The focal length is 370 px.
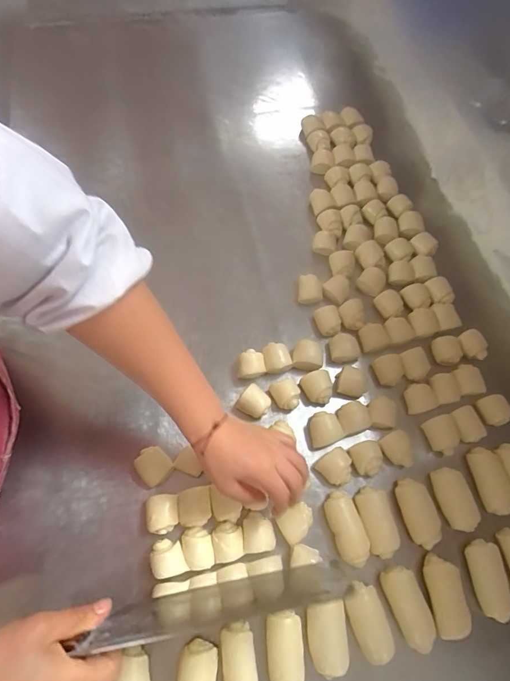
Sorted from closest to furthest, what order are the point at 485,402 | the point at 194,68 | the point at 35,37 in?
1. the point at 485,402
2. the point at 194,68
3. the point at 35,37

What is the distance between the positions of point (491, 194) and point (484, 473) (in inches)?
16.17

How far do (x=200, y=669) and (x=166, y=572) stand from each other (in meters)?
0.094

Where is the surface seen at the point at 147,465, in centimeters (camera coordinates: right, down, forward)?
(-13.3, 15.5, 46.0)

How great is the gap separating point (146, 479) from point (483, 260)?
59.8 cm

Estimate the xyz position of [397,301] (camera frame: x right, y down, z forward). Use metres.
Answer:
(0.209, -0.057, 0.545)

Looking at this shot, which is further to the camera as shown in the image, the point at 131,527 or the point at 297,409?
the point at 297,409

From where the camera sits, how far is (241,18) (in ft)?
2.594

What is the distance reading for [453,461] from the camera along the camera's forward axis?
0.484 meters

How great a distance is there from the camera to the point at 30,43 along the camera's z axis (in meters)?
0.869

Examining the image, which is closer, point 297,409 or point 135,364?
point 135,364

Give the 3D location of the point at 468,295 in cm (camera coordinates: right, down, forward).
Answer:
(35.4, -7.4, 61.3)

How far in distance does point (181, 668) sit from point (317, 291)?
481 mm

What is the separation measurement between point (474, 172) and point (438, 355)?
291 millimetres

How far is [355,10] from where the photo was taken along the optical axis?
73.4cm

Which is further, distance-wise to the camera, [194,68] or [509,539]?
[194,68]

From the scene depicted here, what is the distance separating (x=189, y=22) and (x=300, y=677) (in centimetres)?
106.8

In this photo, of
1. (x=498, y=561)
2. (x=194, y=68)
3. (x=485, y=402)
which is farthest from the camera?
(x=194, y=68)

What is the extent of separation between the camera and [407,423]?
1.635ft

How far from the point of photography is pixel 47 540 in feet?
1.433

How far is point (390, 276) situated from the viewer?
22.63 inches

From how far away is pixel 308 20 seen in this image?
30.66 inches

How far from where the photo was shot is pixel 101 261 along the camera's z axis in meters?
0.282
